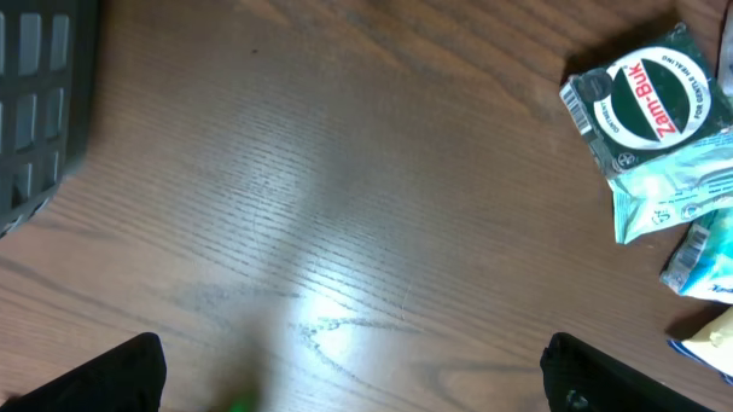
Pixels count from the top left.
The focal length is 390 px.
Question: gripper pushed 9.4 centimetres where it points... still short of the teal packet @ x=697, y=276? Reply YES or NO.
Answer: YES.

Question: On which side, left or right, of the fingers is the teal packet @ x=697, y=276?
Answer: right

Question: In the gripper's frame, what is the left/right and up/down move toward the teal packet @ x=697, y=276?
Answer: Right by 23.8 centimetres; down by 7.9 centimetres.

